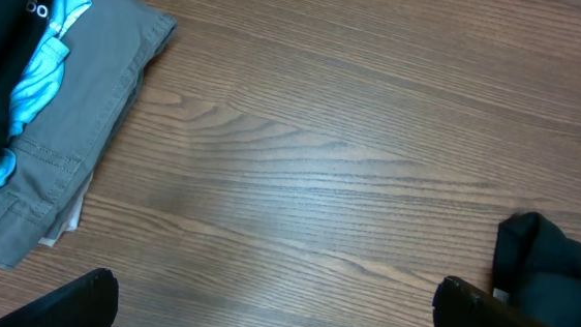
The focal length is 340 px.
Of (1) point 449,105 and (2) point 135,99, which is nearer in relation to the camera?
(2) point 135,99

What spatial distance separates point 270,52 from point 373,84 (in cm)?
12.4

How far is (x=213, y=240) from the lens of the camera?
34.2 centimetres

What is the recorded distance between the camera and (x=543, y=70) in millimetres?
431

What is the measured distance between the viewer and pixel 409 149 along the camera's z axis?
38.9 cm

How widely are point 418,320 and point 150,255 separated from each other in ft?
0.960

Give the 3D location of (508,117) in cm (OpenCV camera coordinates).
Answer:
(26.3, -5.6, 41.5)

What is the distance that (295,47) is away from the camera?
0.384 metres

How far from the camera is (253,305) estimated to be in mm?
340

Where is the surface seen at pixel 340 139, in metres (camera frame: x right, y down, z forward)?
(0.055, -0.027, 0.378)

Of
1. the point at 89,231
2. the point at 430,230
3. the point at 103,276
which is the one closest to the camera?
the point at 103,276

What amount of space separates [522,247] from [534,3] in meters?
0.310

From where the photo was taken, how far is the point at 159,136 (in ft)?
1.139

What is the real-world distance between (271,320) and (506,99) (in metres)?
0.377

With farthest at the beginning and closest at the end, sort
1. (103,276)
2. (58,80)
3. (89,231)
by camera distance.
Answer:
(89,231), (58,80), (103,276)

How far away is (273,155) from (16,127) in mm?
230

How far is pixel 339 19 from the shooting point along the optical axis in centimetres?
39.7

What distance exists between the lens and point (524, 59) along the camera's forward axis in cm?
42.9

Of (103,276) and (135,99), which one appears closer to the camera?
(103,276)

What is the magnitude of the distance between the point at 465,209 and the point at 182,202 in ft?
1.039

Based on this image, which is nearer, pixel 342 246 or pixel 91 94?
pixel 91 94

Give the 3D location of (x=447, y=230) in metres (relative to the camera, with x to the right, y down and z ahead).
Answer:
(0.177, 0.076, 0.384)

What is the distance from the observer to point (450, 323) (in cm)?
8.8
